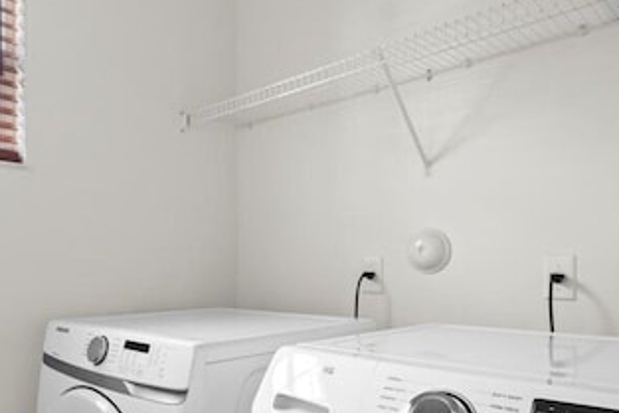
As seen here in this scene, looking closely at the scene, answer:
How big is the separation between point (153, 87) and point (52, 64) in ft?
1.28

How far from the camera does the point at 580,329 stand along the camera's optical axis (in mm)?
1457

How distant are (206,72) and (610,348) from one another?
169cm

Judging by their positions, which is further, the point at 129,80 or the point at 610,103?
the point at 129,80

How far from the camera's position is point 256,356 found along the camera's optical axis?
121 centimetres

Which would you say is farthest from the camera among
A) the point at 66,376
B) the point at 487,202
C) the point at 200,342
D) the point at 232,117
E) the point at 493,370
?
the point at 232,117

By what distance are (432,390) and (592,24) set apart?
44.9 inches

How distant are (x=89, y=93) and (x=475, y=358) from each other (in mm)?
1468

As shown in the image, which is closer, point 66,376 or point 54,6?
point 66,376

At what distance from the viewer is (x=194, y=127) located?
7.11 feet

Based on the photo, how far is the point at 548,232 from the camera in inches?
60.6

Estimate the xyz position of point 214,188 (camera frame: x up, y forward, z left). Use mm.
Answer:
(67, 2219, 394)

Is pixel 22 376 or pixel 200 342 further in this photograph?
pixel 22 376

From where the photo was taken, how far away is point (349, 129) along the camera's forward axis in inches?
77.6

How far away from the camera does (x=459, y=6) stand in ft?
5.74

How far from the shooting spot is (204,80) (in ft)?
7.31

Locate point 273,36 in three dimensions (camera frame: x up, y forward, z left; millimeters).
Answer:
(652, 2249, 158)

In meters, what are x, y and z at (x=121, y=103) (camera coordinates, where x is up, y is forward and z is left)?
(0.36, 1.90, 0.66)

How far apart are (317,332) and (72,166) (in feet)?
3.19

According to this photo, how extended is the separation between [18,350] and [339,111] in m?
1.32

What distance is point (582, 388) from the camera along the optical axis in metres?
0.69

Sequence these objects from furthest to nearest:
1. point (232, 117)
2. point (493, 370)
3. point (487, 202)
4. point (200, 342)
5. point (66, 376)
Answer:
point (232, 117)
point (487, 202)
point (66, 376)
point (200, 342)
point (493, 370)

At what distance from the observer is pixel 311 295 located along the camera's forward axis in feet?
6.58
